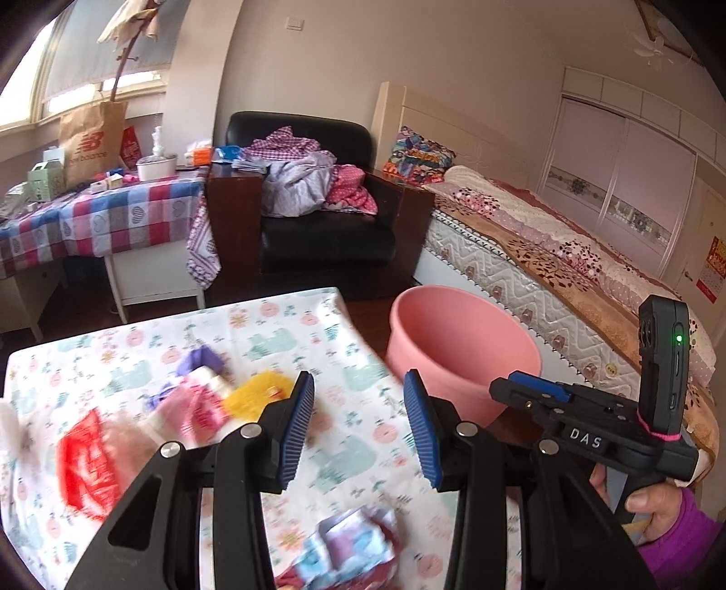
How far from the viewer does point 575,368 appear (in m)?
0.710

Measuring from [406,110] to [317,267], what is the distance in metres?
1.191

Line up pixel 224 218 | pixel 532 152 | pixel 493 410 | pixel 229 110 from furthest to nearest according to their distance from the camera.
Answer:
pixel 532 152 → pixel 229 110 → pixel 224 218 → pixel 493 410

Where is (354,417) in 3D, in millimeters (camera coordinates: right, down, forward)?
(-6, 108, 261)

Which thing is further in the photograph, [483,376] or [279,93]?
[279,93]

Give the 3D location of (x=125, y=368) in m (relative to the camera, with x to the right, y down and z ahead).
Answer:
(-0.262, 0.067, 0.223)

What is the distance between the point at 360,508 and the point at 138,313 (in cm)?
118.1

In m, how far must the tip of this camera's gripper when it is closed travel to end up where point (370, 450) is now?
0.140

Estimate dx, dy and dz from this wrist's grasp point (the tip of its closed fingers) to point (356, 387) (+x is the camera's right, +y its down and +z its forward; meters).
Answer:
(-0.004, 0.050, 0.160)

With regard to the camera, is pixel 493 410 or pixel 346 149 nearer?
pixel 493 410

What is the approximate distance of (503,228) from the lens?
3.517 ft

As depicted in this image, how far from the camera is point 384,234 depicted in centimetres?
114.4

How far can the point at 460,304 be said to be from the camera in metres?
0.448

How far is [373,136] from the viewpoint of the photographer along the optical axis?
1464 millimetres

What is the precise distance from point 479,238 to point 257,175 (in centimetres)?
84.1

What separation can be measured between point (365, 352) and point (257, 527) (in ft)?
0.922

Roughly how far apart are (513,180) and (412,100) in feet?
4.464

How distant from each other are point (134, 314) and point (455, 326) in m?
1.172

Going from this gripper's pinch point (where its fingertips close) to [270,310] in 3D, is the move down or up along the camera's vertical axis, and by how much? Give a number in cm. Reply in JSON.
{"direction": "up", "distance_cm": 3.2}

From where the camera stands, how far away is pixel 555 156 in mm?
2243

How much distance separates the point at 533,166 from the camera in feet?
7.354

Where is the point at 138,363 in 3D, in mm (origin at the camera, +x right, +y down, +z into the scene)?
(-249, 62, 235)

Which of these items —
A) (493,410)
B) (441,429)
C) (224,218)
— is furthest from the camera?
(224,218)

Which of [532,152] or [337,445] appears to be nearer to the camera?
[337,445]

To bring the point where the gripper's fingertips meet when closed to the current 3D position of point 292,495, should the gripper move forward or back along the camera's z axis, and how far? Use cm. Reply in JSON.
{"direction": "forward", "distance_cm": 5.3}

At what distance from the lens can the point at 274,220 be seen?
0.942 m

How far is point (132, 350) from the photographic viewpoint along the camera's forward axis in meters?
0.243
